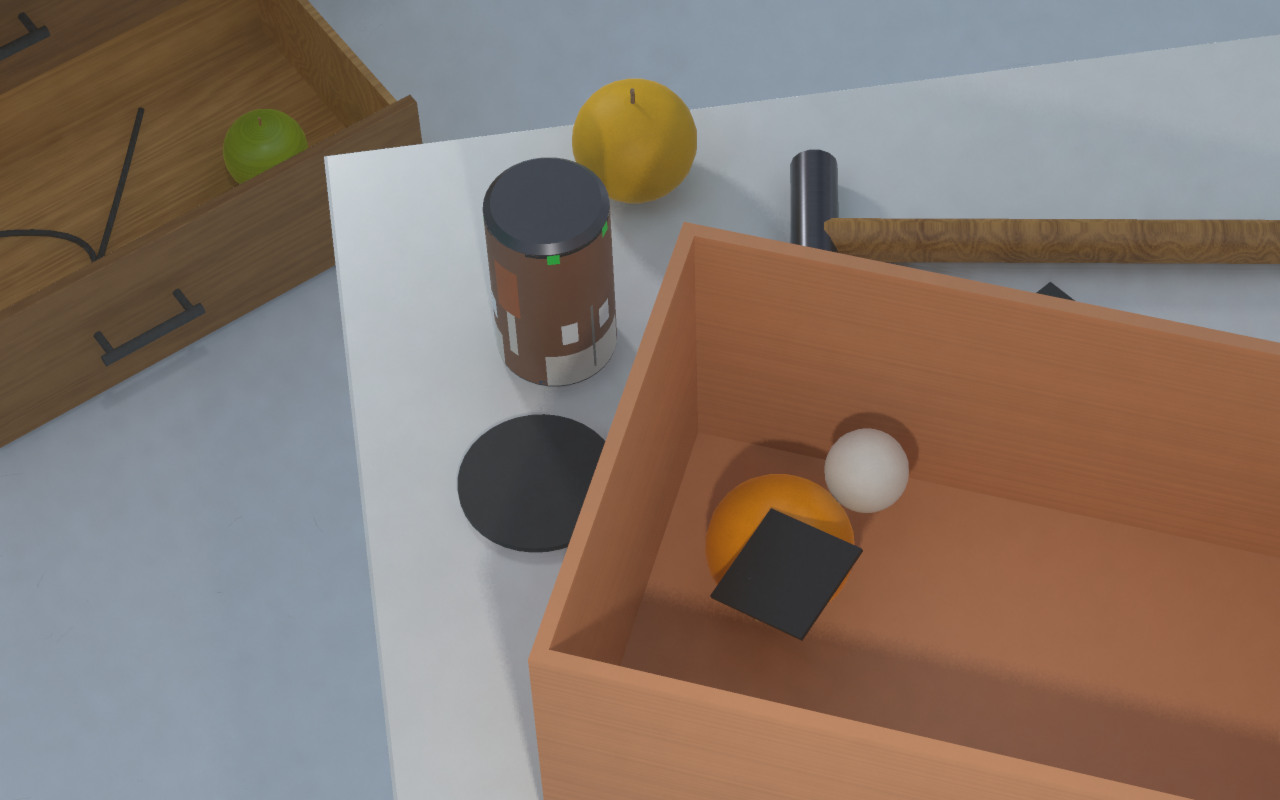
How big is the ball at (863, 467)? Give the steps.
Actual span ≈ 4.2 cm
Edges: (837, 441), (896, 500)
Span in pixels = √((896 - 837)² + (500 - 441)²) = 83 px
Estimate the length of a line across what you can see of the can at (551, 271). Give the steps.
Actual span ≈ 6.4 cm
Edges: (490, 276), (612, 267)
Span in pixels = √((612 - 490)² + (276 - 267)²) = 122 px
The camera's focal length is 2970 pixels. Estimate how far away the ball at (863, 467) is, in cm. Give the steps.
Depth = focal length · actual span / span in pixels = 2970 · 4.2 / 83 = 150.3 cm
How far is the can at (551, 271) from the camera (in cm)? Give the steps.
Depth = focal length · actual span / span in pixels = 2970 · 6.4 / 122 = 155.8 cm
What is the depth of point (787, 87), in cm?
294.6
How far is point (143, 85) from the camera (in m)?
2.94
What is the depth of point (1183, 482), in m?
1.51
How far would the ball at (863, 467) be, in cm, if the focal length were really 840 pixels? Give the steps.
Depth = focal length · actual span / span in pixels = 840 · 4.2 / 83 = 42.5 cm
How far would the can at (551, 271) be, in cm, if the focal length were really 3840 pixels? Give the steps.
Depth = focal length · actual span / span in pixels = 3840 · 6.4 / 122 = 201.4 cm
